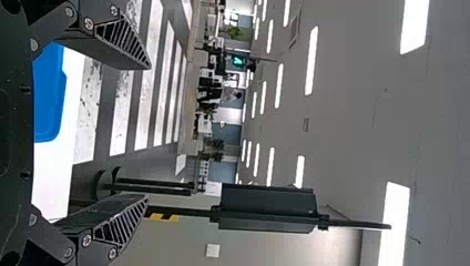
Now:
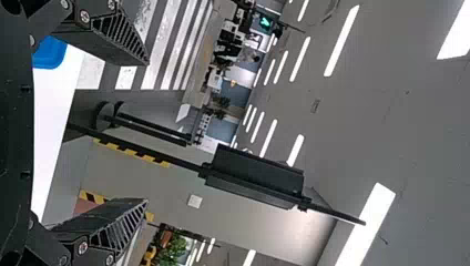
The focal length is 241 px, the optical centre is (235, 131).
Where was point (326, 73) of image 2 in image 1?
[307, 92]
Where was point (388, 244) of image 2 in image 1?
[421, 243]
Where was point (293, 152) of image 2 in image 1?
[298, 174]
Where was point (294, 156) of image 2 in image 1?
[300, 178]
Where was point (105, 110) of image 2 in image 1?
[104, 178]
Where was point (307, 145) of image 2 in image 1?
[309, 164]
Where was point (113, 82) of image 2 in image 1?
[107, 150]
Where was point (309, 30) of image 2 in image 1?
[280, 58]
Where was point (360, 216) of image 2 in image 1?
[384, 220]
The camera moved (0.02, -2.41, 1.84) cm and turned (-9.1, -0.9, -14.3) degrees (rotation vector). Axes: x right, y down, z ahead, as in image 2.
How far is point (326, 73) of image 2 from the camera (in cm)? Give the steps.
Match in image 1: (307, 92)
Lens distortion: small
Without the rotation = (307, 92) rotated by (9.1, 0.9, 14.3) degrees = (326, 72)
Shift in y = 72 - 73 = -1 px, too small to triangulate
Estimated depth: about 425.8 cm
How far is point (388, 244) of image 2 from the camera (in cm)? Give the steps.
Match in image 1: (421, 243)
Lens distortion: small
Without the rotation = (421, 243) rotated by (9.1, 0.9, 14.3) degrees = (387, 240)
Shift in y = 240 - 244 = -4 px, too small to triangulate
Estimated depth: about 187.6 cm
